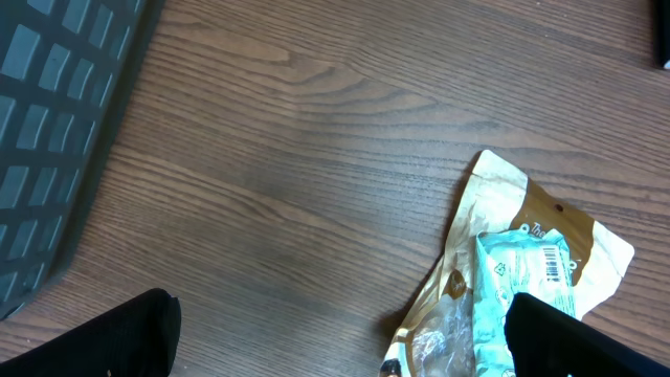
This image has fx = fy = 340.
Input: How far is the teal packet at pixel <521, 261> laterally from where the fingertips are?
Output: Right 13.1 centimeters
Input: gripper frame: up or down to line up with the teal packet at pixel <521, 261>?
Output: Down
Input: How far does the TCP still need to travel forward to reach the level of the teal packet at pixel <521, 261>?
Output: Around 12.1 centimeters
